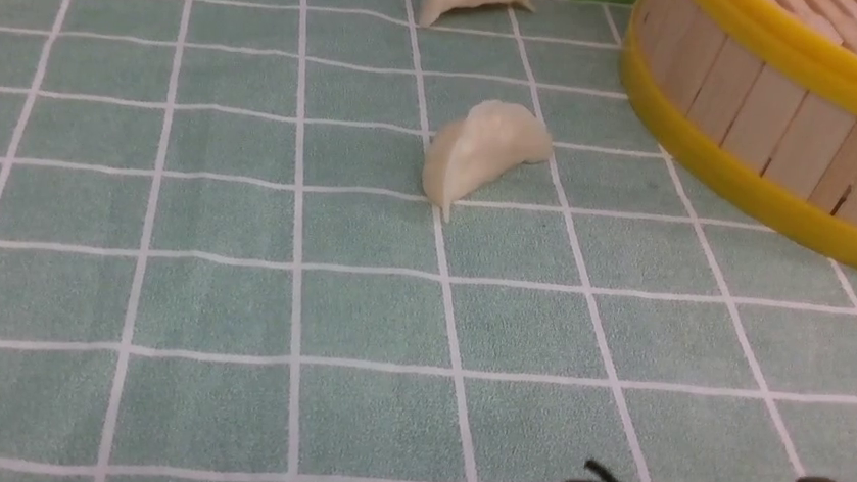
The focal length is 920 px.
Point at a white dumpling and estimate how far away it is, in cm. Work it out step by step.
Location: (495, 140)
Edges: (460, 119), (496, 178)
Size in pixels = √((496 − 460)² + (178 − 119)²) = 69 px
True size ≈ 2.5 cm
Distance = focal length × true size ÷ size in pixels = 920 × 2.5 ÷ 69 = 33.3 cm
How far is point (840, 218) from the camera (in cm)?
31.7
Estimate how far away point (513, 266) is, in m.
0.302
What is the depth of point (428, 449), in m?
0.247
